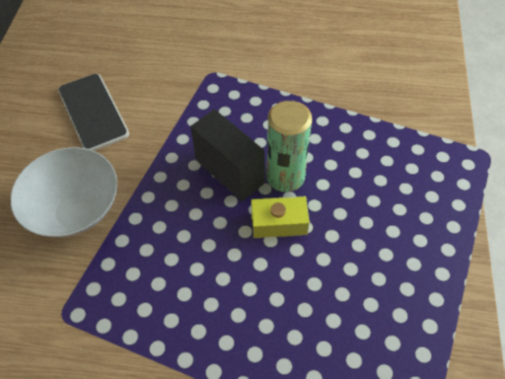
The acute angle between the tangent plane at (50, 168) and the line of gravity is 34°.
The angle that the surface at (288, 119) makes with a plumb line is 90°.
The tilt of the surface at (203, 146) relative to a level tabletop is 90°.
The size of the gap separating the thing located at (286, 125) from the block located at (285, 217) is 2.6 centimetres.
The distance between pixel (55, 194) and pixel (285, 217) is 31.6 centimetres.
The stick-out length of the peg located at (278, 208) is 0.6 centimetres.
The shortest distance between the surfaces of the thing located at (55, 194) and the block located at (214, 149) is 11.2 centimetres.
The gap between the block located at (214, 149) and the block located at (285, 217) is 2.1 centimetres.
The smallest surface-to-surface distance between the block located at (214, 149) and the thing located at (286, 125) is 0.5 centimetres.
